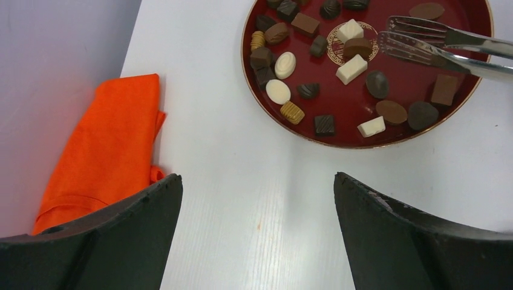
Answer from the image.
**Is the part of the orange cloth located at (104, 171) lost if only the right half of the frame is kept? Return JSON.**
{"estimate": "yes"}

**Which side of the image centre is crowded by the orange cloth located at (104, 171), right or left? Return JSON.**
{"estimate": "left"}

